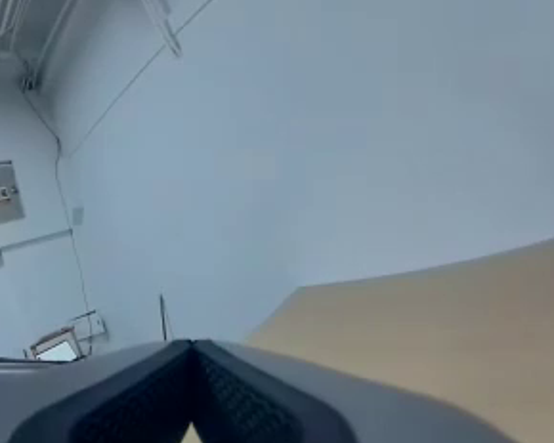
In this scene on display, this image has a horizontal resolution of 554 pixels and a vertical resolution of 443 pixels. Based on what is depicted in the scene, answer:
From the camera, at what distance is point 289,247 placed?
4.146ft

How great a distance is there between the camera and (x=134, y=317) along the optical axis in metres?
2.008

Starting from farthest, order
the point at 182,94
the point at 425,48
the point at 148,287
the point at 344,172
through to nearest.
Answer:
the point at 148,287 > the point at 182,94 > the point at 344,172 > the point at 425,48

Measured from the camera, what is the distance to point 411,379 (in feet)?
1.790

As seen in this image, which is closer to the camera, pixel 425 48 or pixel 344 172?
pixel 425 48

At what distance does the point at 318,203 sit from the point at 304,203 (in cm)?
5.5

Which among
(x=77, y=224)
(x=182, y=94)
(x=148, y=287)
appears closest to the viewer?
(x=182, y=94)

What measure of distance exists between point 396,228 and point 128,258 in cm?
168.3

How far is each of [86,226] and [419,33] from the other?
8.158 feet

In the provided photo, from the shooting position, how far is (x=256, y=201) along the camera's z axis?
1281mm

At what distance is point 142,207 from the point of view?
1.651 meters

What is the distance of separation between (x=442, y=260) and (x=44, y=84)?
10.224ft

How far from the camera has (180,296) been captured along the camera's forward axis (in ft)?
5.495

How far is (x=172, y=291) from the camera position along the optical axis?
5.585ft

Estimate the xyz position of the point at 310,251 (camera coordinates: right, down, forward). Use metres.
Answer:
(0.139, 0.121, 1.225)

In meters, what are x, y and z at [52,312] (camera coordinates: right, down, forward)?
(-1.796, 0.805, 1.862)

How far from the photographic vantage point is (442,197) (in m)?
0.960

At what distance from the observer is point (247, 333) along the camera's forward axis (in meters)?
1.492

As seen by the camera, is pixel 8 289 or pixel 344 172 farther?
pixel 8 289

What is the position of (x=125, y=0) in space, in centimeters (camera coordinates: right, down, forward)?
(-84.6, -137.3, 131.4)

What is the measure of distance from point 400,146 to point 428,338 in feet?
2.009

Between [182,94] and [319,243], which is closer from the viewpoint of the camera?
[319,243]

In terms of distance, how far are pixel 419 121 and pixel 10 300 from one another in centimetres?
278.6
